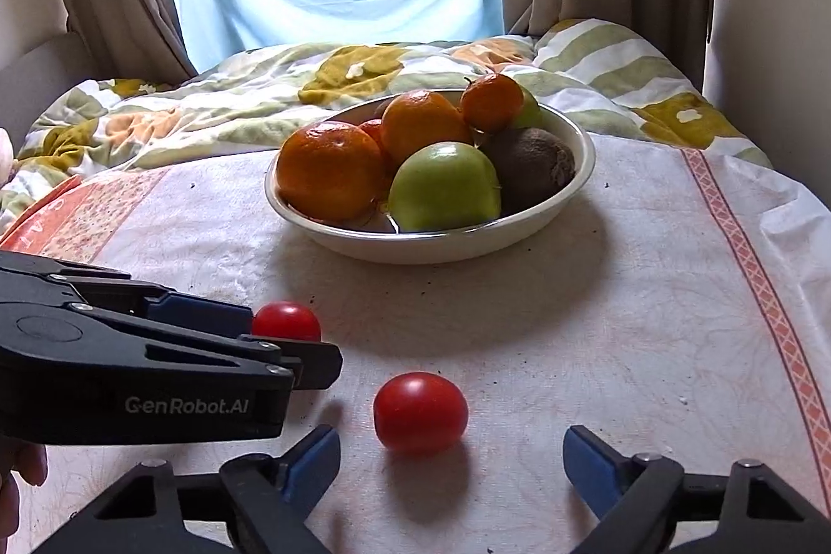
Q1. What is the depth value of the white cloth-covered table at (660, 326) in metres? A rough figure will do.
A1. 0.20

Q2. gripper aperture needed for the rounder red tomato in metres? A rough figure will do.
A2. 0.03

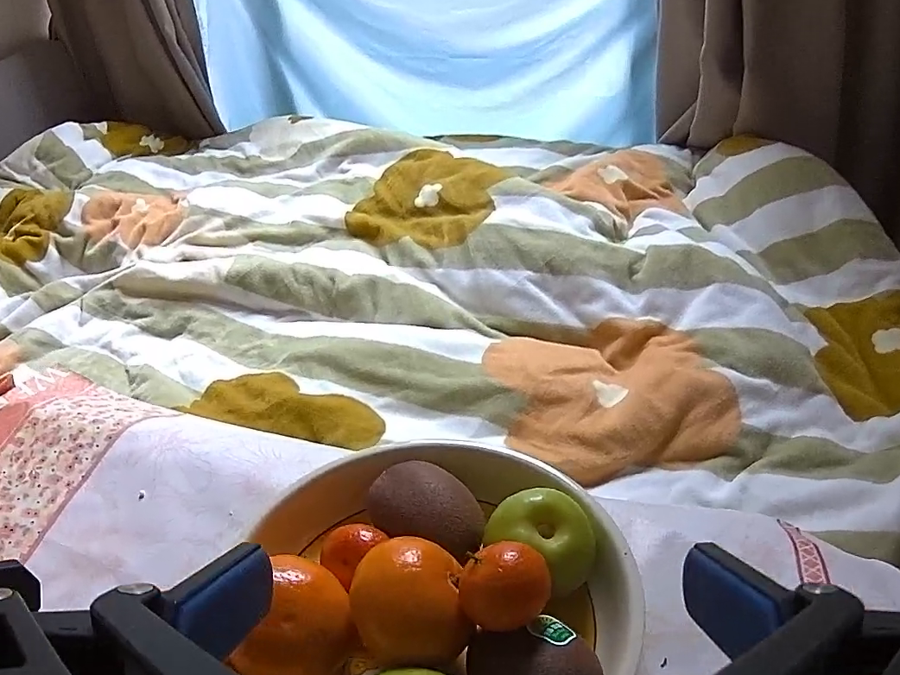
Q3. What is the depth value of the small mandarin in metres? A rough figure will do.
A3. 0.24

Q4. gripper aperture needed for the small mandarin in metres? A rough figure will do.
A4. 0.04

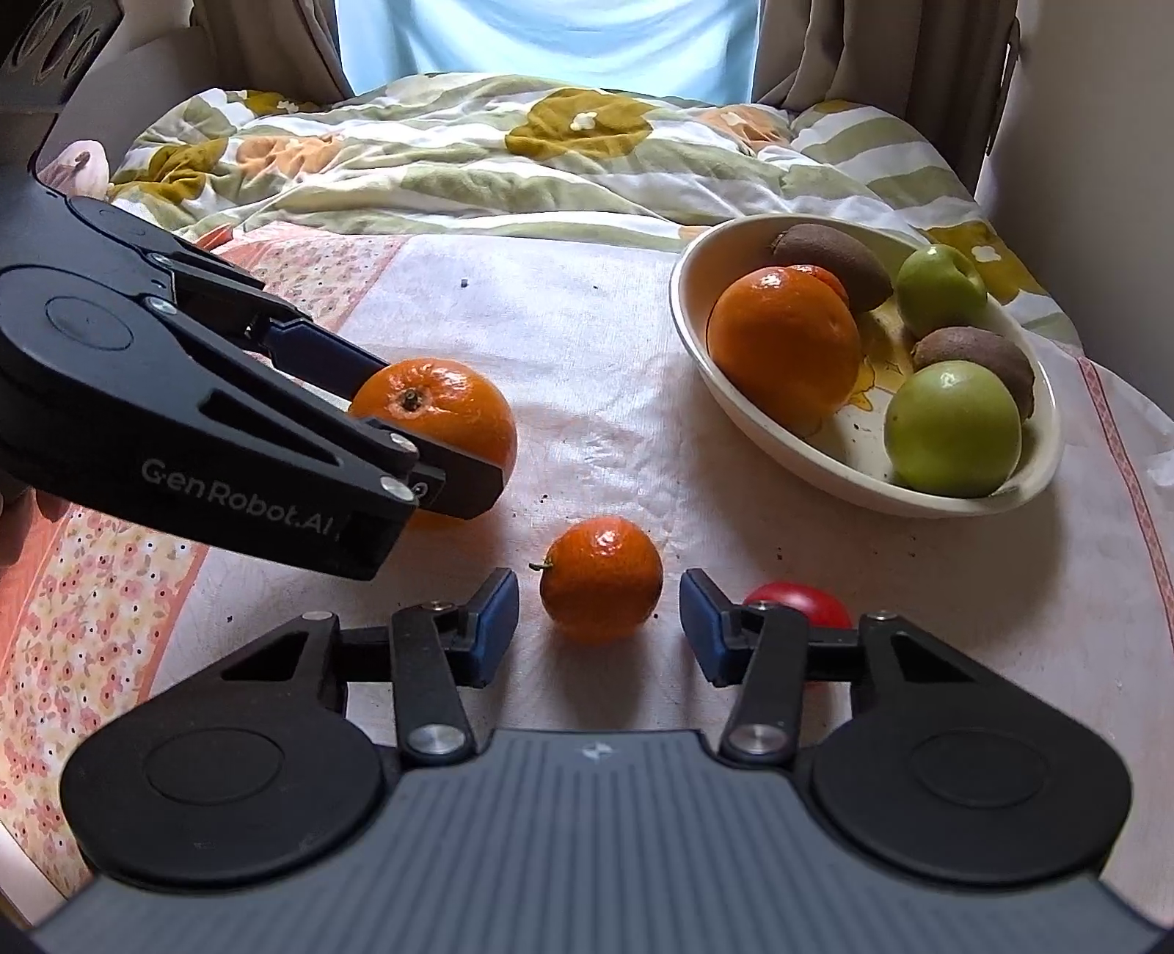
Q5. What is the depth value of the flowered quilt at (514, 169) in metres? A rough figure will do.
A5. 0.74

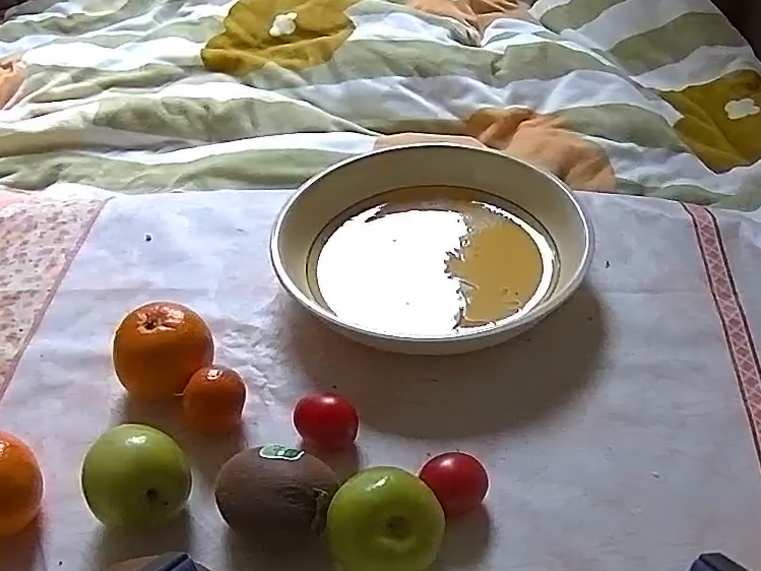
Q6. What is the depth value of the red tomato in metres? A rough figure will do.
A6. 0.36

